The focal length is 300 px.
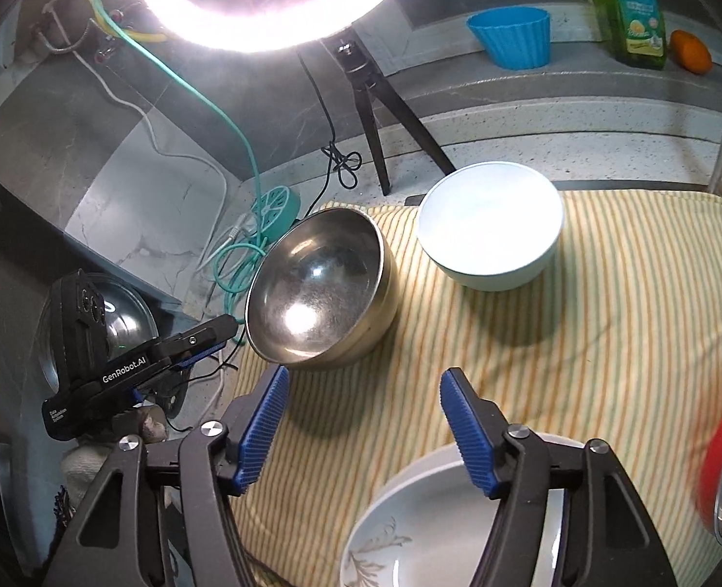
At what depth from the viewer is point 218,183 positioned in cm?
54.7

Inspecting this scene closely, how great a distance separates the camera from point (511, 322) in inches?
8.07

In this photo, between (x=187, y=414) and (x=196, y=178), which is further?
(x=196, y=178)

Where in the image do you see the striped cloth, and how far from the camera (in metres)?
(603, 337), 0.160 metres

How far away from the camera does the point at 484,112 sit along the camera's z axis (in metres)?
0.31

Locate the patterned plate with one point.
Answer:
(384, 560)

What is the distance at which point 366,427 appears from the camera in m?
0.23

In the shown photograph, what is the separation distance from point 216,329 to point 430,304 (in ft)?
0.57

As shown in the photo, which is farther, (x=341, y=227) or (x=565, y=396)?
(x=341, y=227)

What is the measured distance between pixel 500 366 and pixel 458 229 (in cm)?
10.3

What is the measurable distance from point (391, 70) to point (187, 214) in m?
0.45

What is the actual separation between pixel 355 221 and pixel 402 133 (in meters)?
0.23

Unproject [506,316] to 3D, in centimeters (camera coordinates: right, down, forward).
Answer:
(11.1, 1.8, 20.9)

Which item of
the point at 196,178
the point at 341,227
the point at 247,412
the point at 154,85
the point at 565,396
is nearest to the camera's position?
the point at 247,412

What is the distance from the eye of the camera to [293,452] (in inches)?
10.07

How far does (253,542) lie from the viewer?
22.8 centimetres

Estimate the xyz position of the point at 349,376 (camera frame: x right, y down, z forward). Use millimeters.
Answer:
(-10, 74, 261)

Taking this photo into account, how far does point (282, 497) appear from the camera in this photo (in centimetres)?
23.7

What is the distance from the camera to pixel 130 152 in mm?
377

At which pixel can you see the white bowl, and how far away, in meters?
(491, 225), 0.189 meters
